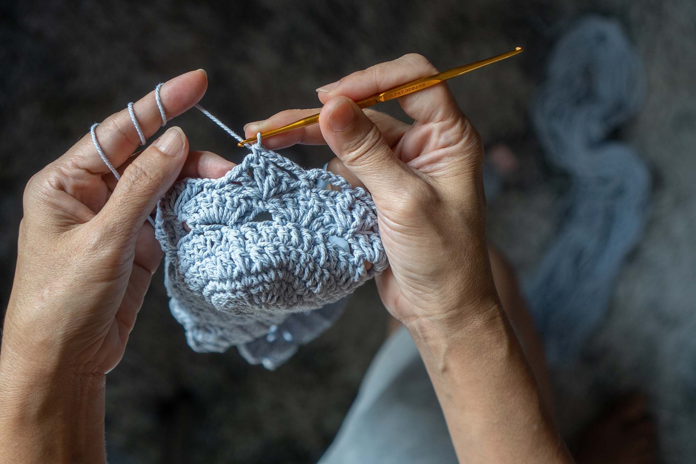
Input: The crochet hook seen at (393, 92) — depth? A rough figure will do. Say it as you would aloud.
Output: twenty-eight centimetres
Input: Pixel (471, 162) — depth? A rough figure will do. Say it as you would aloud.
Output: twenty-nine centimetres
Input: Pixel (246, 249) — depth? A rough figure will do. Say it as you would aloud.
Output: twenty-eight centimetres
